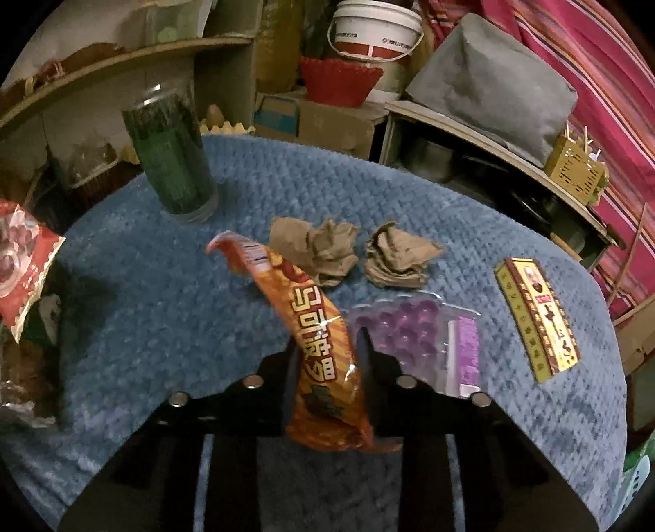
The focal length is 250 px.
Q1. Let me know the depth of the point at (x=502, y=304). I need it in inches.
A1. Around 7 inches

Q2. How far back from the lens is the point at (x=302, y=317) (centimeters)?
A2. Around 12 centimeters

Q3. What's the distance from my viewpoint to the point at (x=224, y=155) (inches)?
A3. Around 11 inches

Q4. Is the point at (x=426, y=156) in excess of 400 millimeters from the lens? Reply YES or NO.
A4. YES

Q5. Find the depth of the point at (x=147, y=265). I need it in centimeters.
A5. Around 17 centimeters

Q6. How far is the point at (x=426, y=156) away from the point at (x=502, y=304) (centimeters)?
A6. Around 59 centimeters

